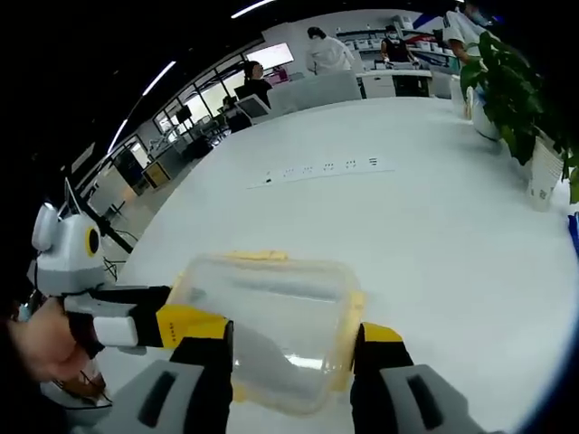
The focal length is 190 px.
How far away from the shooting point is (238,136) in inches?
33.53

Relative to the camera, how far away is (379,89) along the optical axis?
1.647 meters

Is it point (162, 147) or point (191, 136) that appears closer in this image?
point (162, 147)

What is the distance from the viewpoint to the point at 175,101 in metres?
4.101

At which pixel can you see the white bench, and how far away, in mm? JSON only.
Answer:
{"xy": [434, 235], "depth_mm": 179}

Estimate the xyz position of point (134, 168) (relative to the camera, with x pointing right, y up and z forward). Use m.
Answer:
(-5.104, 2.038, 4.397)

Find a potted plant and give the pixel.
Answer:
(517, 90)

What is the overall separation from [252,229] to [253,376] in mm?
219

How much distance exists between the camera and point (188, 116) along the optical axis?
3349 millimetres

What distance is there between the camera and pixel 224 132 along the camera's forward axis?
4490 millimetres

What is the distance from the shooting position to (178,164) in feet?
13.689

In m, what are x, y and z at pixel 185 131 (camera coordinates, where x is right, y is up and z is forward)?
(-3.020, 2.842, 4.280)

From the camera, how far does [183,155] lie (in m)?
4.270

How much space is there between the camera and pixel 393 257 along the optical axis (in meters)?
0.187

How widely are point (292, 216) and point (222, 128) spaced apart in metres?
5.468

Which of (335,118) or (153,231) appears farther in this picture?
(335,118)

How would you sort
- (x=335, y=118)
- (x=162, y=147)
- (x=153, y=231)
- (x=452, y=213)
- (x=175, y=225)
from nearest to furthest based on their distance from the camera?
(x=452, y=213) < (x=175, y=225) < (x=153, y=231) < (x=335, y=118) < (x=162, y=147)

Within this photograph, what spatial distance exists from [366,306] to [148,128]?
714.9 cm

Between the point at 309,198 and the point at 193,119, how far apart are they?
245.77 inches
